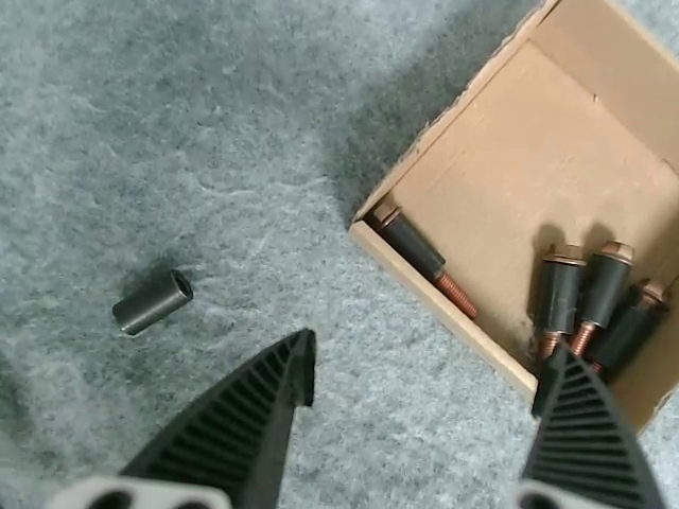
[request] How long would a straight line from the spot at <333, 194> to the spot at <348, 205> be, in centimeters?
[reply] 0.9 centimeters
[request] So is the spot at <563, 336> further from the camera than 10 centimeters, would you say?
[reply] Yes
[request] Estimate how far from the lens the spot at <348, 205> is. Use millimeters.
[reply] 247 millimeters
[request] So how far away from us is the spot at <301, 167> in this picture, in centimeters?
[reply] 24.7 centimeters
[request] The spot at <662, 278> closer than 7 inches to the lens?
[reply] No
